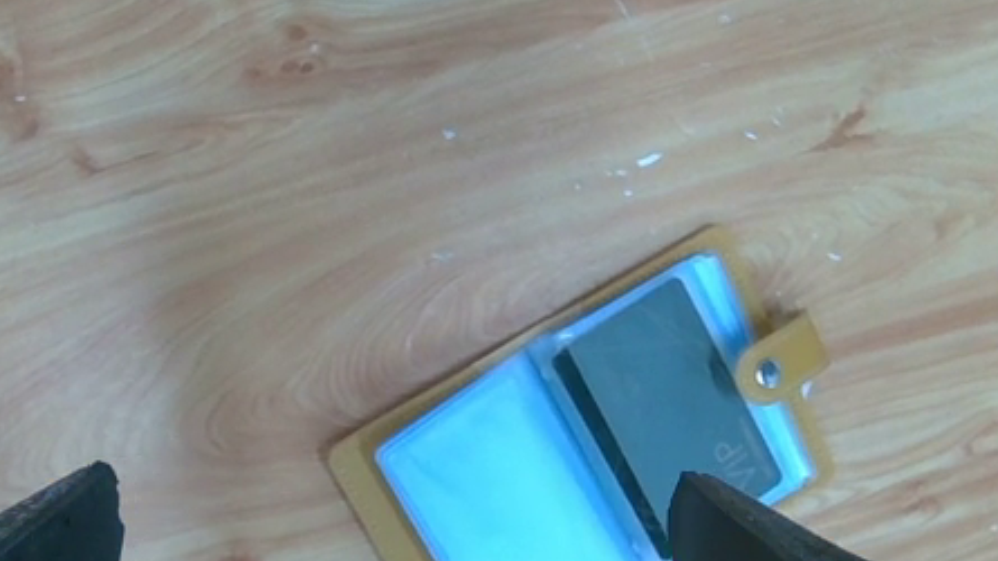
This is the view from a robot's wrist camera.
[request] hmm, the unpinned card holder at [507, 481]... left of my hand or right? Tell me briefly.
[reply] Should be right.
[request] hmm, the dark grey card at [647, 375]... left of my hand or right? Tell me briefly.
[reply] Should be right.
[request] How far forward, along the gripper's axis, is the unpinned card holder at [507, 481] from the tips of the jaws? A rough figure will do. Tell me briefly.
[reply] Close to 10 cm.
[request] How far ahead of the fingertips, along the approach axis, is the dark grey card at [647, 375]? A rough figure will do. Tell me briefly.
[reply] About 13 cm along the axis.
